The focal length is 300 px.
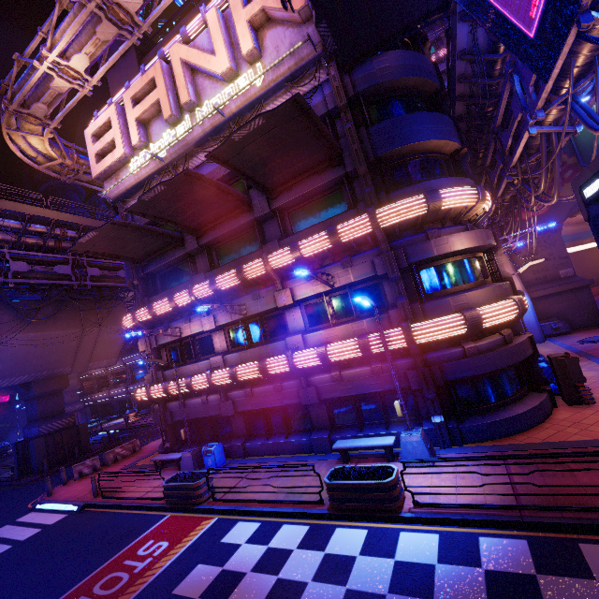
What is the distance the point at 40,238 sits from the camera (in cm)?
2323

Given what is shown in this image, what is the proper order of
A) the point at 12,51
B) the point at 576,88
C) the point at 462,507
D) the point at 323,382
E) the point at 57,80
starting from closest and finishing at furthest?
the point at 462,507 → the point at 576,88 → the point at 323,382 → the point at 57,80 → the point at 12,51

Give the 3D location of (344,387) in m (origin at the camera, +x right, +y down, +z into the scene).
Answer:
(1.99, 3.88, 13.14)

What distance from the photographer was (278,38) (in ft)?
43.7

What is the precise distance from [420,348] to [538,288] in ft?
75.2

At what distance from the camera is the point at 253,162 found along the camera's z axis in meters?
12.2

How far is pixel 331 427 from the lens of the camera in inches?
551

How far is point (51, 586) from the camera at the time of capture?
9.30m

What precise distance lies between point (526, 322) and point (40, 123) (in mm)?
39698

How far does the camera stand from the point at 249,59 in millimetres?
13617

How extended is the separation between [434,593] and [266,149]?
1356 cm

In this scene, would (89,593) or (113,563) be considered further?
(113,563)

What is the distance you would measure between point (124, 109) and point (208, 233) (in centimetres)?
974

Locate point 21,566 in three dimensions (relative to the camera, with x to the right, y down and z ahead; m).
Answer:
(-10.12, 9.74, 10.92)

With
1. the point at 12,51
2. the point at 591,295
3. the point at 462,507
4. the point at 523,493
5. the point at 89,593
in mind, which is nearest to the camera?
the point at 523,493

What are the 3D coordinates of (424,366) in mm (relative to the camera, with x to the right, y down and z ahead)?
(4791, 2566, 11484)

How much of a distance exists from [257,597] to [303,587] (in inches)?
43.1

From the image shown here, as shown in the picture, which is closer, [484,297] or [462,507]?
[462,507]

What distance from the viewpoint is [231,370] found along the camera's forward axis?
1484cm

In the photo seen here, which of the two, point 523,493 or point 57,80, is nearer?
point 523,493

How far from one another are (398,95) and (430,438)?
47.2ft

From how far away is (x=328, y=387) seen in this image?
13500 mm

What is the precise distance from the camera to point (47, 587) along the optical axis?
932 cm
